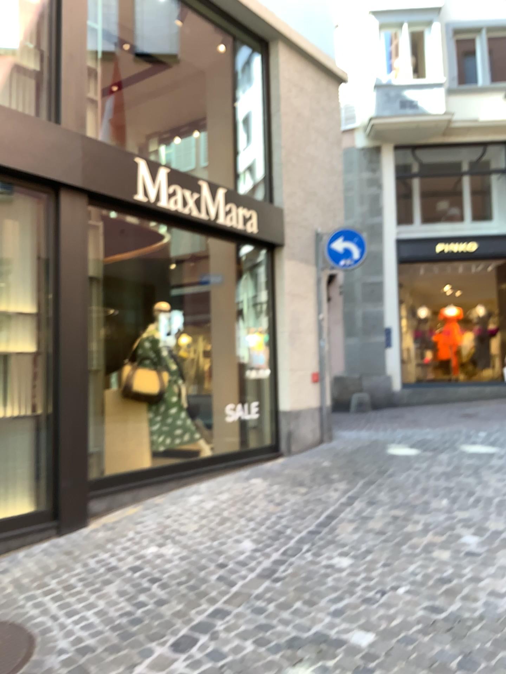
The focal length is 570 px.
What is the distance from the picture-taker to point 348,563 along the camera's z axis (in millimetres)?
3439

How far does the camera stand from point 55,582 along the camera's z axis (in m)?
3.46

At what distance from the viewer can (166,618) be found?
9.68 feet

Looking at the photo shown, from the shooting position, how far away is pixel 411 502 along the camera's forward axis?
448 cm

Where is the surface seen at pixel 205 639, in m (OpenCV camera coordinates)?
(-0.23, 1.46, 2.72)

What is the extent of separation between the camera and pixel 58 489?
440 cm

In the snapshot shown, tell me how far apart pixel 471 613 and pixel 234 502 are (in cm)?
242

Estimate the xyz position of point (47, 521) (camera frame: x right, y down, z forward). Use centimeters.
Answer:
(-158, 143, 438)

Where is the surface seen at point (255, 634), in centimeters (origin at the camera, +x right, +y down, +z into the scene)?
(1, 143, 272)

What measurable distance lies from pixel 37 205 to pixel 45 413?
5.25 ft

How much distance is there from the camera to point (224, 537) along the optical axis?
4031 mm

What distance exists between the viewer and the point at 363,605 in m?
2.90

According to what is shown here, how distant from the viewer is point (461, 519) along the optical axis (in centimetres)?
399

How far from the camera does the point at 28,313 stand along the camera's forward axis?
14.1 ft

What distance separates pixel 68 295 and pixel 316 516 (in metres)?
2.58
